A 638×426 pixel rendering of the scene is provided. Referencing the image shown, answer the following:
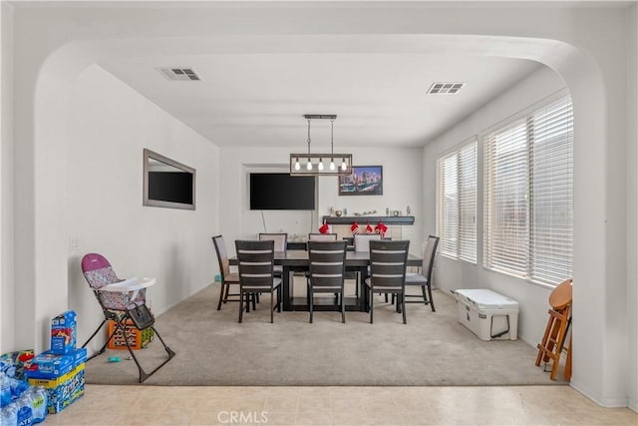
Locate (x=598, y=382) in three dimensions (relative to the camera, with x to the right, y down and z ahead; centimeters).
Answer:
(184, 112, 257)

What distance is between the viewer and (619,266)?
99.7 inches

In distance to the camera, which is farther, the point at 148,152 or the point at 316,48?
the point at 148,152

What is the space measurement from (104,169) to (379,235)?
13.5 feet

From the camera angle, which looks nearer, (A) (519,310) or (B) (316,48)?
(B) (316,48)

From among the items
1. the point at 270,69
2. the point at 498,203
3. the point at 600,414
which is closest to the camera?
the point at 600,414

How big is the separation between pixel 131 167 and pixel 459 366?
3.73 m

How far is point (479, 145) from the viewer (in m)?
4.94

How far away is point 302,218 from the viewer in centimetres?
837

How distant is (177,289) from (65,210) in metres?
2.61

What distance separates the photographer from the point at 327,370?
3102 mm

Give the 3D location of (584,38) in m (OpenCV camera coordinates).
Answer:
(1.74, -1.14, 2.55)

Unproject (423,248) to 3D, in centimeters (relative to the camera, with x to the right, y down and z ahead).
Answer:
(205, 71, 768)

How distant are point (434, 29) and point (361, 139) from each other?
4.32 m

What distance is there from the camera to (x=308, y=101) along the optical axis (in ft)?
15.2

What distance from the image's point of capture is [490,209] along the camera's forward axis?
4652 millimetres

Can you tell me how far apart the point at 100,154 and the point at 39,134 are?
1.02m

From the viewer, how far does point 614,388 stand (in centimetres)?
254

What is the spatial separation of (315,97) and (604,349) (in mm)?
3492

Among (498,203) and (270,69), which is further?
(498,203)

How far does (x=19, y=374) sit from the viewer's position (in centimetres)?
247

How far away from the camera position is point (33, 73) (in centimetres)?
259

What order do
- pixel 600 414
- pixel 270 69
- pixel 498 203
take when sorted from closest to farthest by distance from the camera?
pixel 600 414 → pixel 270 69 → pixel 498 203
